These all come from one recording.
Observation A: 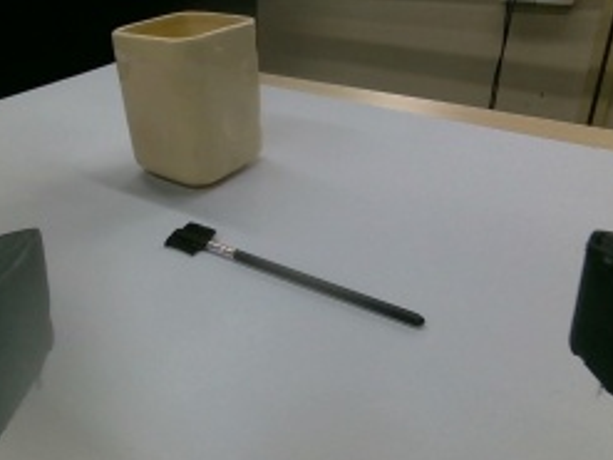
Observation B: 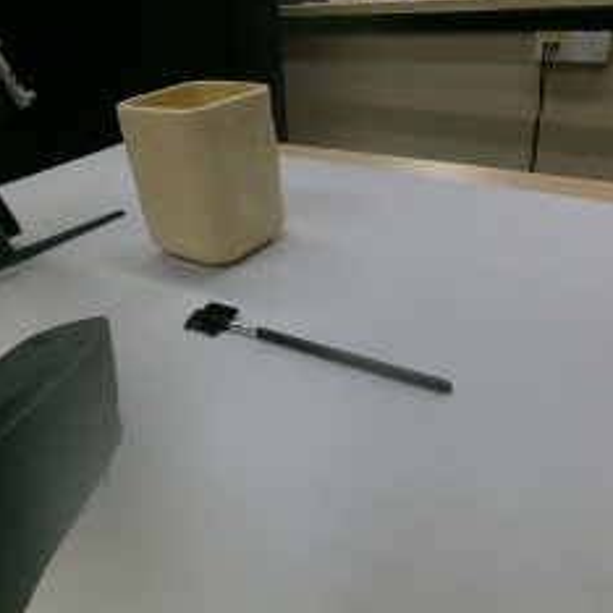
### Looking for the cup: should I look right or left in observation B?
Left

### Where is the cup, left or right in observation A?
Left

